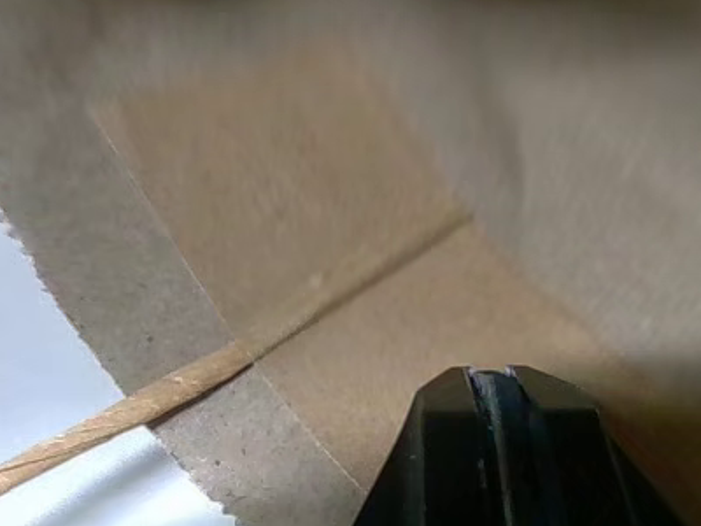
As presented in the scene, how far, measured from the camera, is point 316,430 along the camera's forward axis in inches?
3.92

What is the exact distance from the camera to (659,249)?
0.10m

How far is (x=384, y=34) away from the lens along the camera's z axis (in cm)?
12.7

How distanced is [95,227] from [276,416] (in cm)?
4.2

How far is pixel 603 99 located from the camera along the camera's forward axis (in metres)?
0.12

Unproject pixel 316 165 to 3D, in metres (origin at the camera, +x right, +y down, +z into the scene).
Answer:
(-0.005, -0.016, 0.119)

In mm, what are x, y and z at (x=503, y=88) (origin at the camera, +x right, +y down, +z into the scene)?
(27, -30, 120)

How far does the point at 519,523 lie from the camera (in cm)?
6.2

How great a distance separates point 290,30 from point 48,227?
0.05m

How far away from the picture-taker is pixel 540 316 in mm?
108

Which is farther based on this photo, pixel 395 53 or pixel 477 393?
pixel 395 53

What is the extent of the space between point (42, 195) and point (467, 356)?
72 millimetres

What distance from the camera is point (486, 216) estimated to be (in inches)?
4.52

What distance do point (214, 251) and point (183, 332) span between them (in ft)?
0.05

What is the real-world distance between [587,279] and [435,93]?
0.04 metres

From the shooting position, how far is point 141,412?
0.10 m

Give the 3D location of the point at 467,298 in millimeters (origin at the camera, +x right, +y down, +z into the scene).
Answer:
(19, 6, 109)

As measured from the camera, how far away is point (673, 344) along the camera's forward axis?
0.10 meters

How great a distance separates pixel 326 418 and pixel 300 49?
6.7 centimetres
